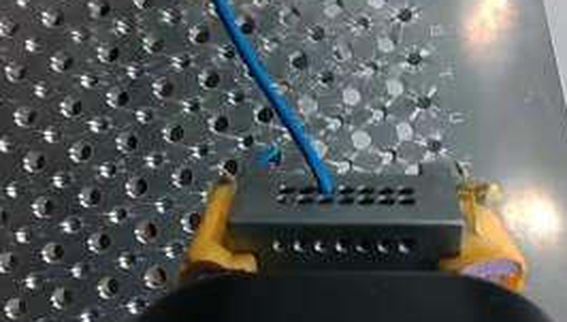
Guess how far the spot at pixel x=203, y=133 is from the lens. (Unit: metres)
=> I'd say 0.297 m.
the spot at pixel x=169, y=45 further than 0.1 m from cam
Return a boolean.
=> true
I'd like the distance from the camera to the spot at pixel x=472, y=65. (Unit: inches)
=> It's about 11.5 in away.
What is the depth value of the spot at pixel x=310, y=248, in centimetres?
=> The depth is 11.9 cm.
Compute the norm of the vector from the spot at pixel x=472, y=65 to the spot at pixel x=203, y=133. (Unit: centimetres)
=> It comes to 12.8 cm.
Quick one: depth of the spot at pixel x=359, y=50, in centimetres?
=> It's 29.4 cm away.
